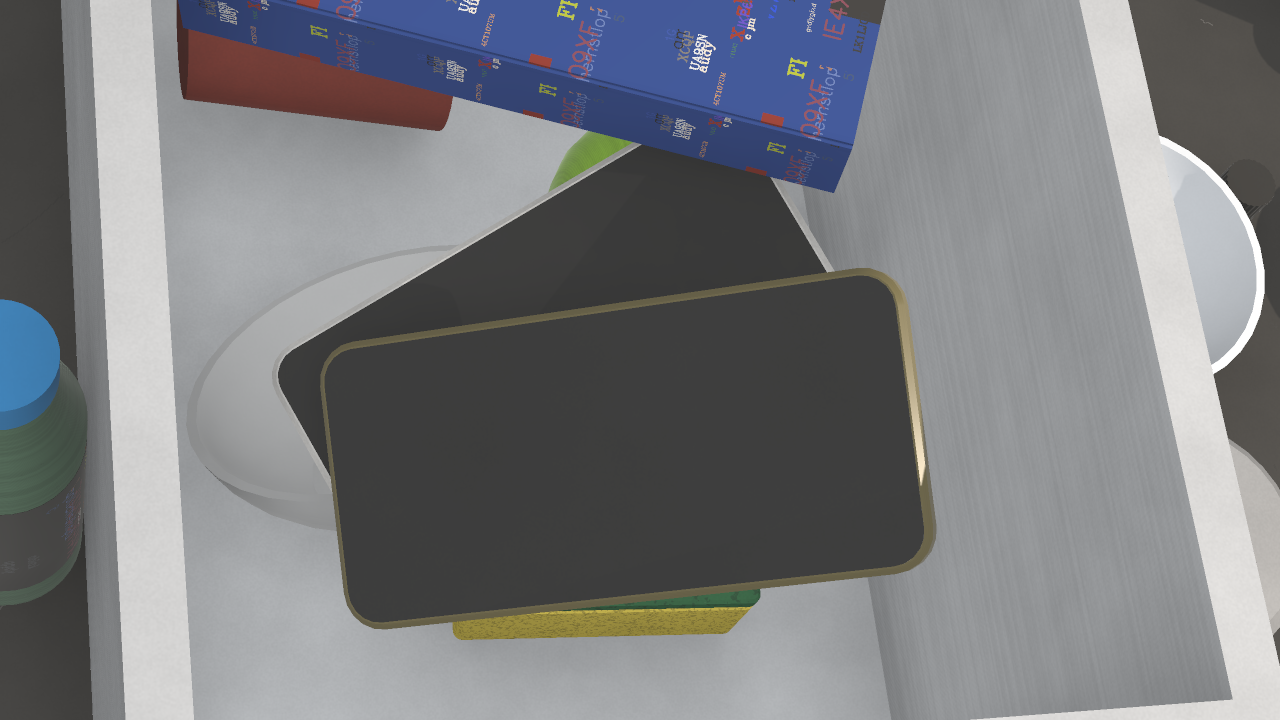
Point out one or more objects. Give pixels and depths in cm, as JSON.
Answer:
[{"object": "phone", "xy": [630, 452], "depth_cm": 60.2}]

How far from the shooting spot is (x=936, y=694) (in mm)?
714

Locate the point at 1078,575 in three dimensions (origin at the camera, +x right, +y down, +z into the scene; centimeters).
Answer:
(11.4, 5.6, 61.6)

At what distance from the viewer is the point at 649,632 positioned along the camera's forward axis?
738 mm

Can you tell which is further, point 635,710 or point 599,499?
point 635,710

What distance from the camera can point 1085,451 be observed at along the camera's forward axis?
2.000ft

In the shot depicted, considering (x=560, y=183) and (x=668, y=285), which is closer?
(x=668, y=285)

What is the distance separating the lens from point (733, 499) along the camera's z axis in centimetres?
59.4

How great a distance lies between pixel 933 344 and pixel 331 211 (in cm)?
20.5

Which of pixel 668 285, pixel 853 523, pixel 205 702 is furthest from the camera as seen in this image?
pixel 205 702

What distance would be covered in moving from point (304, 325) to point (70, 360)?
7.5 centimetres

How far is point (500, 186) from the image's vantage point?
792 mm

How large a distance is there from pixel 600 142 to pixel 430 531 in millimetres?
147

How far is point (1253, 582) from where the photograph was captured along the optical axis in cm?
55.2

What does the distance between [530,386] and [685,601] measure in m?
0.13

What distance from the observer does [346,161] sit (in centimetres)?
78.2

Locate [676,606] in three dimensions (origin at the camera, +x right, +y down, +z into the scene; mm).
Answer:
(11, 74, 713)

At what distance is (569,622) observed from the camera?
28.32 inches
